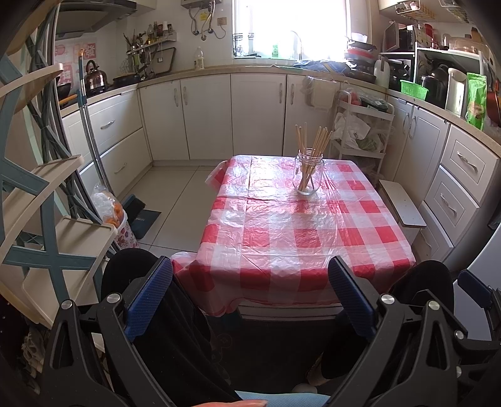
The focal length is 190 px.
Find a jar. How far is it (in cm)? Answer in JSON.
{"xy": [308, 167], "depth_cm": 49.3}
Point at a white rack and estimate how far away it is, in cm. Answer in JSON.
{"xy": [350, 109], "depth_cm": 89.1}
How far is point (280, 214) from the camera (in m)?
0.466
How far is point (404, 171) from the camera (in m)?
0.884
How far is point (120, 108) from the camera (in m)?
0.989
